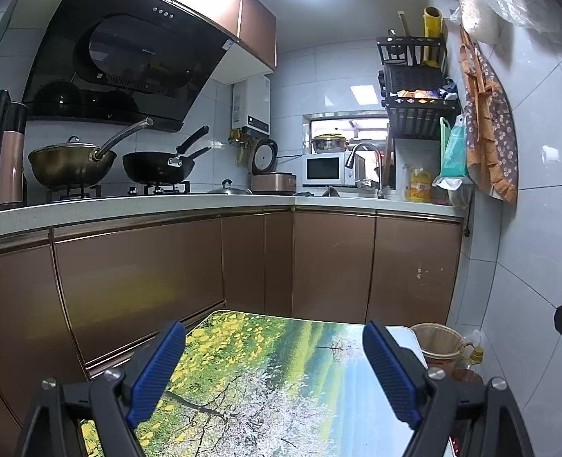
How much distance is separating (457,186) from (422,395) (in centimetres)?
101.1

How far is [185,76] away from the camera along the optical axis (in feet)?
3.288

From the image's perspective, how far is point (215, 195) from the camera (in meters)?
0.812

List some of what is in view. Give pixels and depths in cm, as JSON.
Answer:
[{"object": "beige lined bin", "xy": [439, 341], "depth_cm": 88.0}]

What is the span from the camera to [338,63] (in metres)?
1.702

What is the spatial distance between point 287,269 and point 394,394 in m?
1.304

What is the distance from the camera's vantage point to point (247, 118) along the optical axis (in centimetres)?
164.2

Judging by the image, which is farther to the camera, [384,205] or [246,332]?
[384,205]

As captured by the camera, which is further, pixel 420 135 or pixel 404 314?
pixel 420 135

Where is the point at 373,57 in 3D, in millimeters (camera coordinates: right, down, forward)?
(740, -1388, 1569)

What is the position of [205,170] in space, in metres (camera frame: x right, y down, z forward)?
(-0.479, -0.378, 1.538)

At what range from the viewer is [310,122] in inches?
77.58

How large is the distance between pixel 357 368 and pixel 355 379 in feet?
0.119

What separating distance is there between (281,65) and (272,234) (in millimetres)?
1662

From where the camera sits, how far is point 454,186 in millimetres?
815

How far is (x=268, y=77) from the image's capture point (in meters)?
1.968

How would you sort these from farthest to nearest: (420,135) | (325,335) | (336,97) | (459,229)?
(336,97) → (420,135) → (459,229) → (325,335)

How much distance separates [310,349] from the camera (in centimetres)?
52.9
